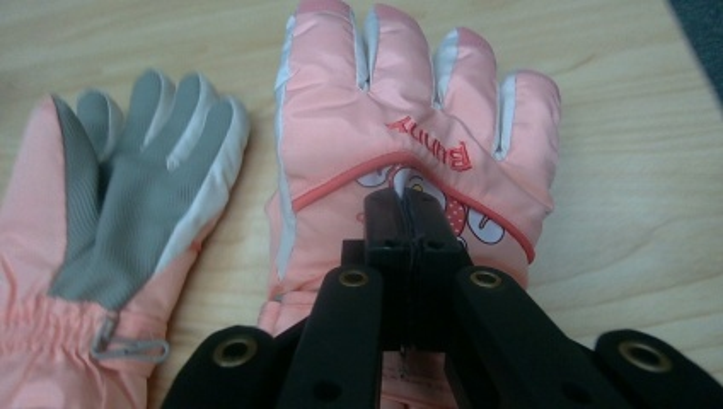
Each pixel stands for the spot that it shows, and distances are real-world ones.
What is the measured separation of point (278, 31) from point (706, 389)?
0.937 ft

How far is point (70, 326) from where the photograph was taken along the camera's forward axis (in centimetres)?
14.9

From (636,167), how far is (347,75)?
0.440 ft

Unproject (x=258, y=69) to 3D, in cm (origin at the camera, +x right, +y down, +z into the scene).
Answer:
(-7.0, -9.3, 25.4)

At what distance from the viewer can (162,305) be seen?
0.546ft

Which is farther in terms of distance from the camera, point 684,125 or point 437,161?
point 684,125

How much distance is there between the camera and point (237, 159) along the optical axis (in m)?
0.200

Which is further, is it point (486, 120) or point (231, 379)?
point (486, 120)

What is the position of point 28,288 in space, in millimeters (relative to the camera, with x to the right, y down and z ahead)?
(-146, 37, 162)

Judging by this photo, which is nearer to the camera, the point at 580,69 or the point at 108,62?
the point at 580,69

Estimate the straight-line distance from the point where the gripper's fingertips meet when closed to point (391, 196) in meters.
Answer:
0.013

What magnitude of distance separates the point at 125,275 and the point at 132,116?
105mm

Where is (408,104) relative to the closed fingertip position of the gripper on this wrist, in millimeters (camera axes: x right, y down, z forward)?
(7, -39, 8)

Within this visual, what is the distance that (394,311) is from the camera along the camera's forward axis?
79 mm

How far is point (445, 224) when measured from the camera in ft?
0.288

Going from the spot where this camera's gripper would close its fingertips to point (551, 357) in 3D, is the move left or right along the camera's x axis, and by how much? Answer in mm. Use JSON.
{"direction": "right", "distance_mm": 18}

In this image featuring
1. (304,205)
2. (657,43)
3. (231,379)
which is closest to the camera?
(231,379)

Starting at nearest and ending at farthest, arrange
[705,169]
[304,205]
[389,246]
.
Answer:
[389,246] < [304,205] < [705,169]

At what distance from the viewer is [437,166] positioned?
11.5cm

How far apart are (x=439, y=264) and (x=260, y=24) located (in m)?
0.266

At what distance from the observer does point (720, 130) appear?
16.1 centimetres

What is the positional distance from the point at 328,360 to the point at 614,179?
163 millimetres

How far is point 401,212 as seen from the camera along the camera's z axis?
9.5cm

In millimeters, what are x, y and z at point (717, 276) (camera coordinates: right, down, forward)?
(132, 27, 137)

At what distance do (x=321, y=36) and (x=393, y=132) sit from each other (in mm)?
51

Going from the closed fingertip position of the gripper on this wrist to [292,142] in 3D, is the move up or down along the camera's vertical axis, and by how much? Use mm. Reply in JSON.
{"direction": "up", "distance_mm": 26}

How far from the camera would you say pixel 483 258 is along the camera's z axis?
0.110 m
